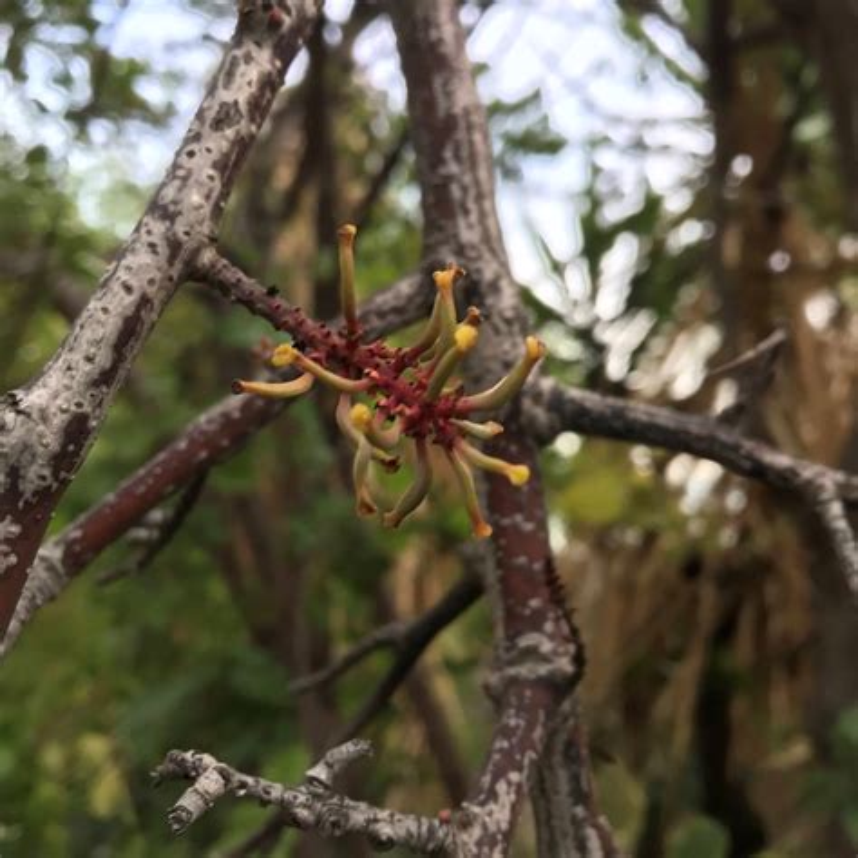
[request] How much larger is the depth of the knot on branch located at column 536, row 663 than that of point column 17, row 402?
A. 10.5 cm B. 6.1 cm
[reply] A.
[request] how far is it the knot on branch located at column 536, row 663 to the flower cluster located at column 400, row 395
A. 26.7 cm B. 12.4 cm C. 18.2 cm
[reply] B.
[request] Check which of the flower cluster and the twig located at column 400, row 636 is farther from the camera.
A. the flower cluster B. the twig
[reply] B.
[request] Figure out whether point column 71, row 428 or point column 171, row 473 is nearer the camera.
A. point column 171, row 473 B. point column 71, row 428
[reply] B.
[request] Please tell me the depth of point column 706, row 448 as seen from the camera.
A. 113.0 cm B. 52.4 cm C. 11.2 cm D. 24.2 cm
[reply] B.
